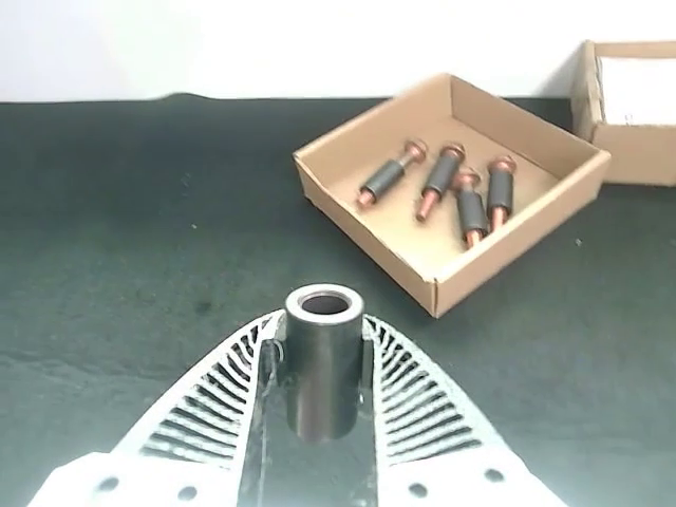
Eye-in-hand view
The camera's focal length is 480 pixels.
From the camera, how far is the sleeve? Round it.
5 inches

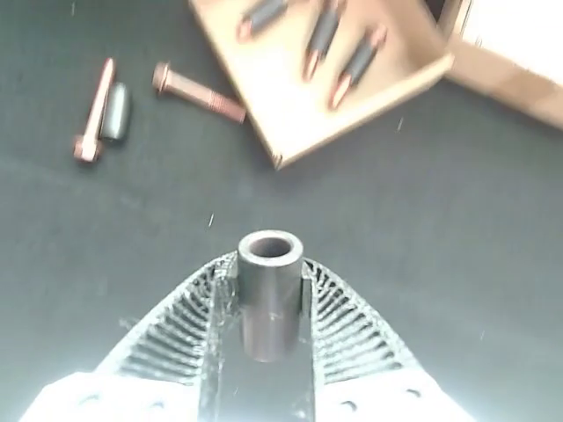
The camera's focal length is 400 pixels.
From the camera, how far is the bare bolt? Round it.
12 inches

